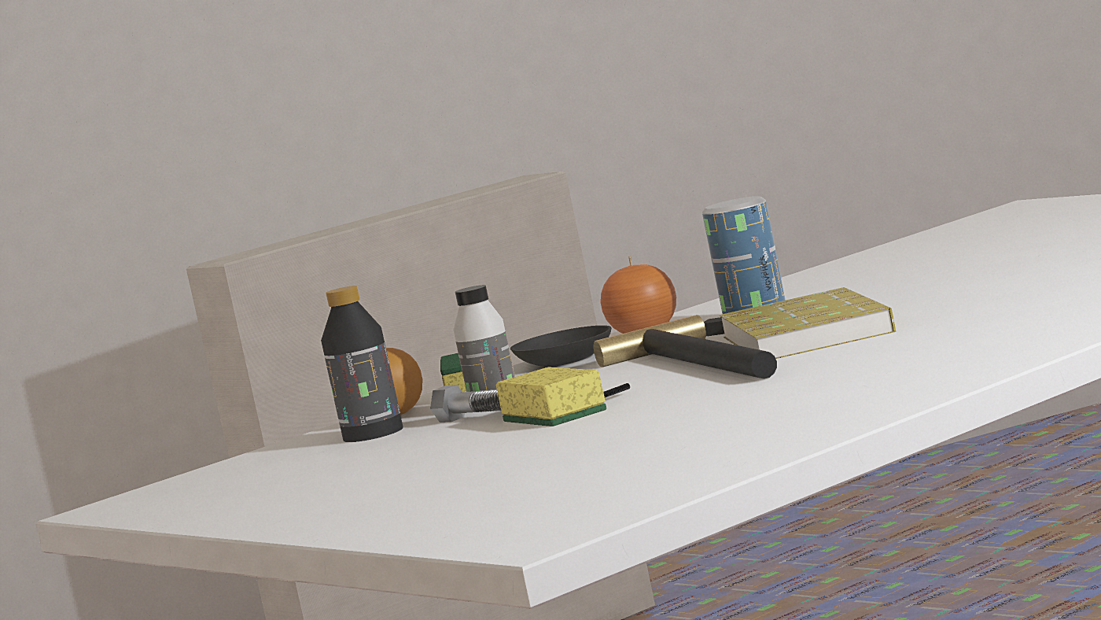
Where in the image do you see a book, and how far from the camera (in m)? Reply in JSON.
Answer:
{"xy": [808, 322], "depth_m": 2.385}

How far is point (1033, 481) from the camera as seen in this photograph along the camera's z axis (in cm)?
513.1

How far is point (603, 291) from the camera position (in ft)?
8.767

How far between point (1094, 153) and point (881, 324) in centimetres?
344.1

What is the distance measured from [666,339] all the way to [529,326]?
2.136 metres

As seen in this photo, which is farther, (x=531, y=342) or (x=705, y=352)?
(x=531, y=342)

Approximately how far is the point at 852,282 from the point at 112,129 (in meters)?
2.644

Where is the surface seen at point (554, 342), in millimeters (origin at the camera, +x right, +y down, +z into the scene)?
(4, 34, 2660)

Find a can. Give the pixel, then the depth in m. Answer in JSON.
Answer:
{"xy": [743, 253], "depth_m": 2.591}

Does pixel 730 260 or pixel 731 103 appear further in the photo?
pixel 731 103

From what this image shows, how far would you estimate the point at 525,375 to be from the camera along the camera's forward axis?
7.666 feet

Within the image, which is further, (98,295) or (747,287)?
(98,295)

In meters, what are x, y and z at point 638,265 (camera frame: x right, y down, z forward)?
(0.092, -0.046, 2.674)

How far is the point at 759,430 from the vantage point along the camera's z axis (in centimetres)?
205.1

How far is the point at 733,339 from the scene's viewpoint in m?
2.506

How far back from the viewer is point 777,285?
2609mm

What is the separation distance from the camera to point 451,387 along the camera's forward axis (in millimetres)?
2397

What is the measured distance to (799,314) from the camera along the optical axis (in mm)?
2449

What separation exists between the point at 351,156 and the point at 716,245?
2.690 metres
